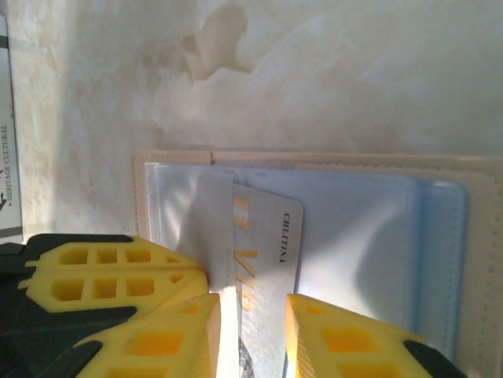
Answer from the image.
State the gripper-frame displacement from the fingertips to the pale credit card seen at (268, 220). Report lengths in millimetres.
right by 6 mm, up by 12 mm and forward by 33 mm
